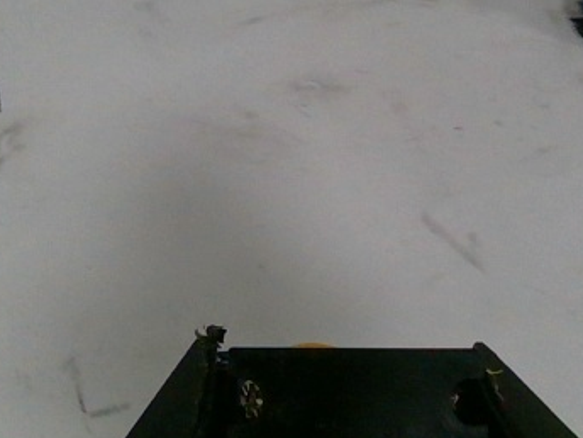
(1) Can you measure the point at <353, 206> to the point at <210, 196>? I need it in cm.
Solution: 7.4 centimetres
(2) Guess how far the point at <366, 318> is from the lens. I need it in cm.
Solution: 32.3 centimetres
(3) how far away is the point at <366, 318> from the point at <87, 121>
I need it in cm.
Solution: 18.1 centimetres
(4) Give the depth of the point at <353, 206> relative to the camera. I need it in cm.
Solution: 35.3 centimetres
